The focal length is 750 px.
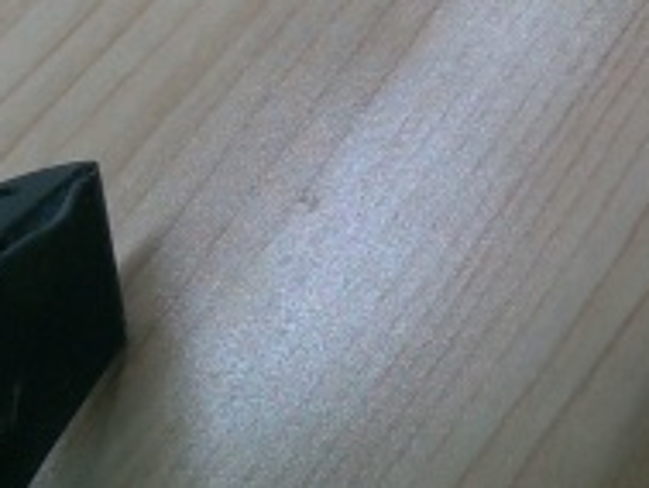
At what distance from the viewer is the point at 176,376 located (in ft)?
0.33

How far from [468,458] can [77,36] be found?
85 millimetres

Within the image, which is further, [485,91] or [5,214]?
[485,91]

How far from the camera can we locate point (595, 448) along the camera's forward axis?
89 mm

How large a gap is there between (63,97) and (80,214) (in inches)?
1.60

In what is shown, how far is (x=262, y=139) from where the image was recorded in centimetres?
10.9

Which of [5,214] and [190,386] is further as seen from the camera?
[190,386]

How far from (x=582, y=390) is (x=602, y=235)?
2.1cm

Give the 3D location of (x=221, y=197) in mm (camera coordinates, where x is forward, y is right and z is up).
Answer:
(107, -14, 7)

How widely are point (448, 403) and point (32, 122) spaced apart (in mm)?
72

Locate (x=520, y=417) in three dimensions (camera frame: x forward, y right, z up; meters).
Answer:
(0.091, 0.024, -0.022)

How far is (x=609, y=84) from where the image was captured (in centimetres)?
10.5

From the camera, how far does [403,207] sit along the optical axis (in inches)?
4.05

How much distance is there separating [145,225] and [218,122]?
1.8 cm

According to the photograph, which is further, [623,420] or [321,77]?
[321,77]

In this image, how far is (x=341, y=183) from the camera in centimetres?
10.5

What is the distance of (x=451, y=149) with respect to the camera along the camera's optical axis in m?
0.10

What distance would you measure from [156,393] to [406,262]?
0.04 meters

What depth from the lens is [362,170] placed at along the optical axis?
0.10m

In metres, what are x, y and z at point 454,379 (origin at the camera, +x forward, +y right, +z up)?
(0.094, 0.017, -0.017)

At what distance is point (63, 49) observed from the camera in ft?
0.39
